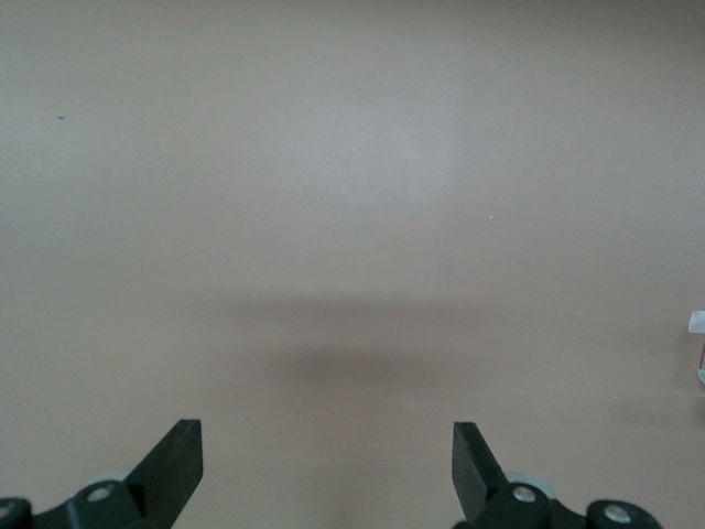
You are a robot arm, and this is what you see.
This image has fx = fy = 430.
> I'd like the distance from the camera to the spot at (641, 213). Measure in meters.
It's roughly 0.557 m from the lens.
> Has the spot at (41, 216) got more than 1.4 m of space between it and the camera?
no
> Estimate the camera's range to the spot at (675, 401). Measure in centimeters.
Close to 59.2 cm.
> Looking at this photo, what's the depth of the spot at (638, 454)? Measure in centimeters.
Approximately 60.5 cm.
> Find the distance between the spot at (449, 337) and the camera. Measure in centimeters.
59.0 cm, roughly.
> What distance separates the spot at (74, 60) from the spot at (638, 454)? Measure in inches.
My estimate is 37.1 in.
